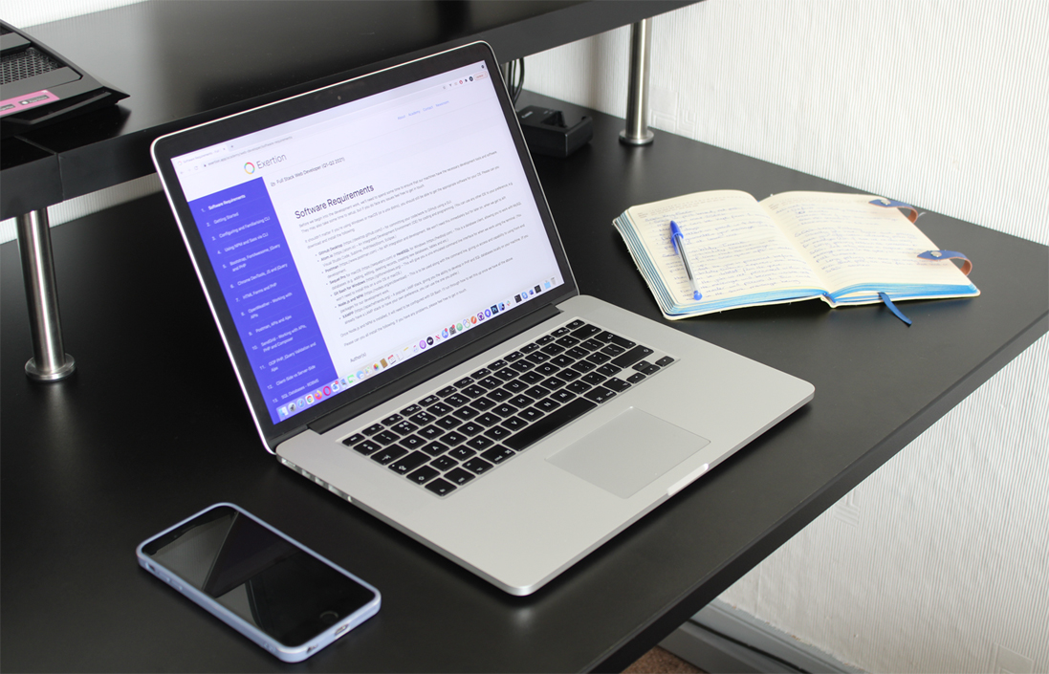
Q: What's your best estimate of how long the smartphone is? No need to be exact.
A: The span of the smartphone along its longest direction is 136 mm.
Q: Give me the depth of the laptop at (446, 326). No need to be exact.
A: The picture puts the laptop at (446, 326) at a depth of 1068 mm.
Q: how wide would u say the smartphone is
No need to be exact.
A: Width-wise, the smartphone comes in at 65 mm.
